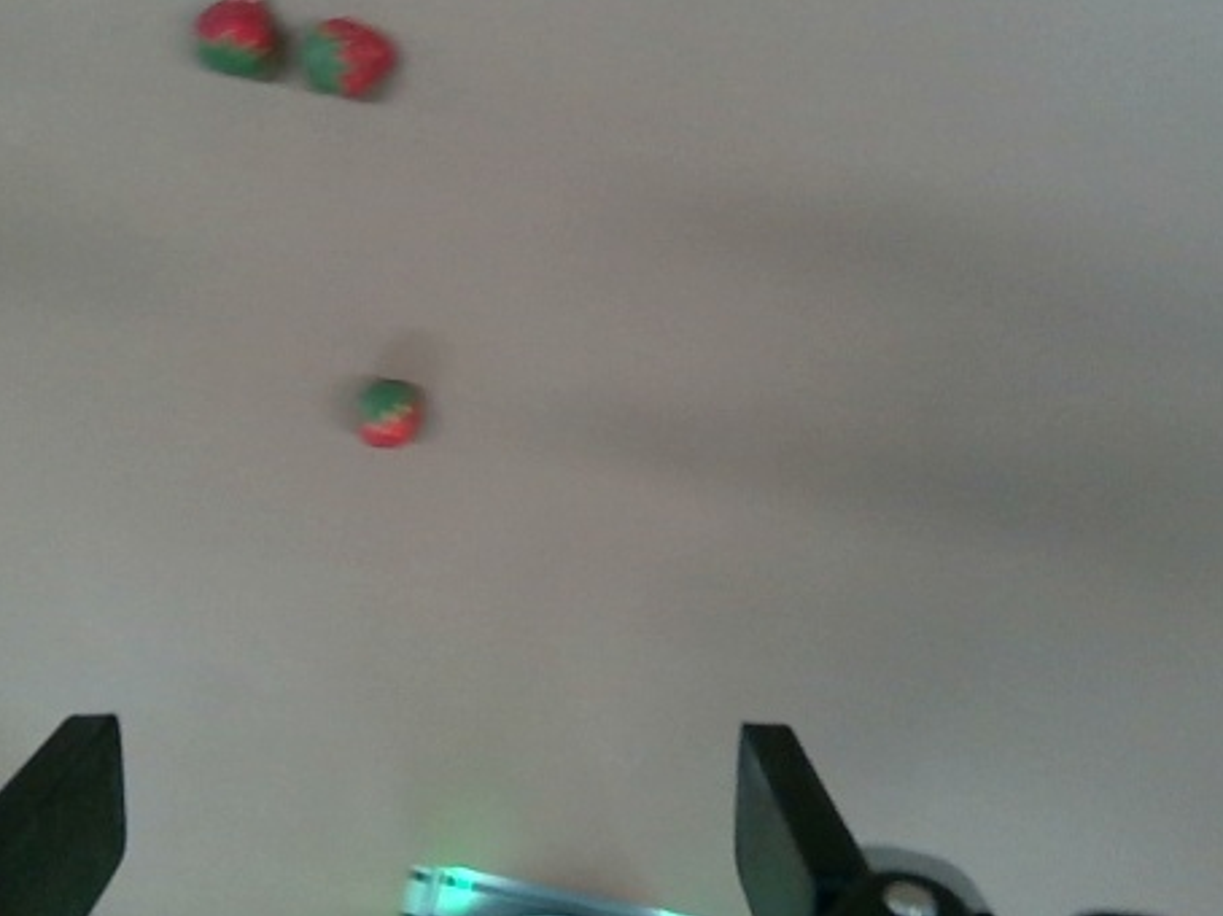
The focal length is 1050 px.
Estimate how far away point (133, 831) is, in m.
0.632
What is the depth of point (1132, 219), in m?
0.461
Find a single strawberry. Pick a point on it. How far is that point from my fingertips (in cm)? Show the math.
Where the fingertips would meet: at (439, 742), depth ~ 16.4 cm
Single strawberry: at (389, 413), depth ~ 51.3 cm
Forward = object depth - fingertip depth = 51.3 - 16.4 = 34.9 cm
Right of the fingertips ~ -4.7 cm
Down from the fingertips ~ -3.5 cm
Distance = sqrt(forward**2 + right**2 + down**2) = sqrt(34.9**2 + (-4.7)**2 + (-3.5)**2) = 35.4 cm
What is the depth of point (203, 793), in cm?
62.9
